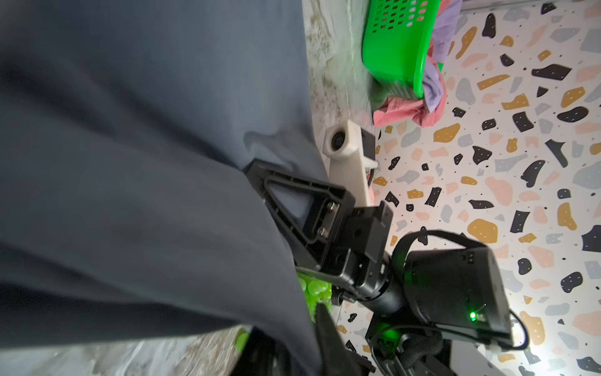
TCP lateral offset to the cloth seen at x=399, y=108:
Right 18 cm
the cloth seen at x=399, y=108 forward offset from the jaw tips along the tool axis:
32 cm
claw alignment to the basket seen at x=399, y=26:
Right 14 cm, up 15 cm
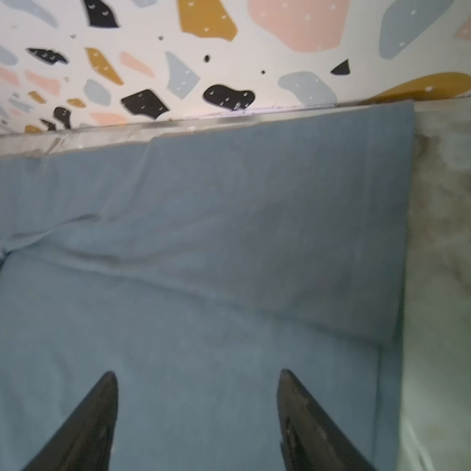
the grey cloth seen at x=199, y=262 forward offset from the jaw tips along the tool axis:
10 cm
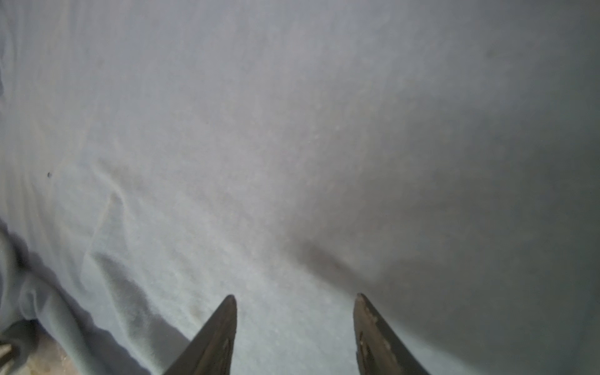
the grey cloth seen at x=290, y=154 forward offset from the jaw tips along the tool axis:
6 cm
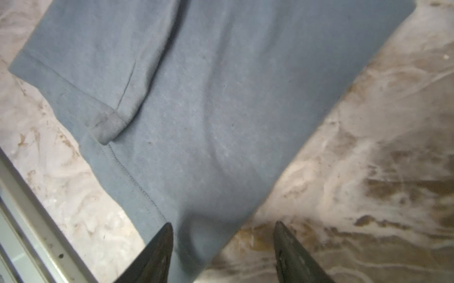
the grey cloth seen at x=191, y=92 forward offset from the jaw tips along the tool axis:
5 cm
